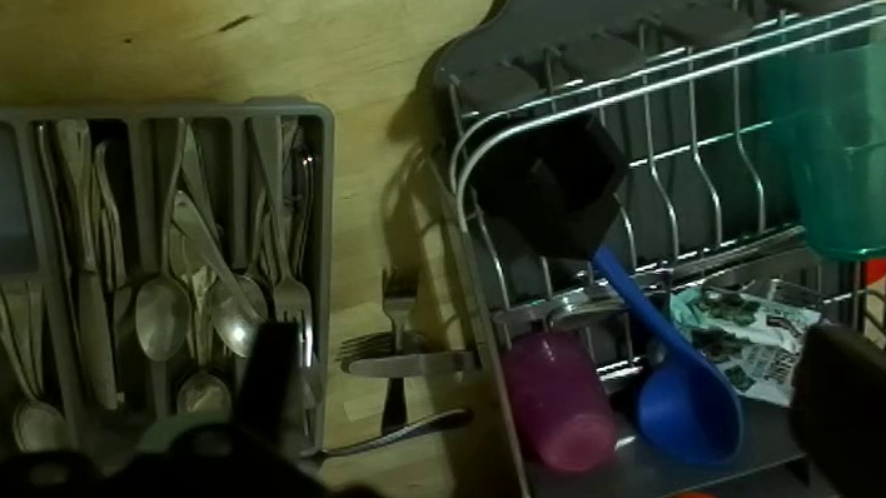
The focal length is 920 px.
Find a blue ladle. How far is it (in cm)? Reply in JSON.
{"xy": [688, 414], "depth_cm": 68.1}
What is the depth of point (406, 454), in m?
0.809
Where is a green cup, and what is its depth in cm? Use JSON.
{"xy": [859, 139], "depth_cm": 52.9}
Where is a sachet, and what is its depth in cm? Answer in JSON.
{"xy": [747, 342], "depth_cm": 64.4}
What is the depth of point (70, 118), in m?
0.567
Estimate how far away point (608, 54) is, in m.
0.549
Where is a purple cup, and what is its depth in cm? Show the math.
Position in the image: (560, 414)
Edges: (535, 332), (582, 472)
Span in the image = √((582 − 535)² + (472 − 332)²) = 148 px
Actual span ≈ 10.7 cm
Depth = focal length × actual span ÷ span in the image = 920 × 10.7 ÷ 148 = 66.5 cm
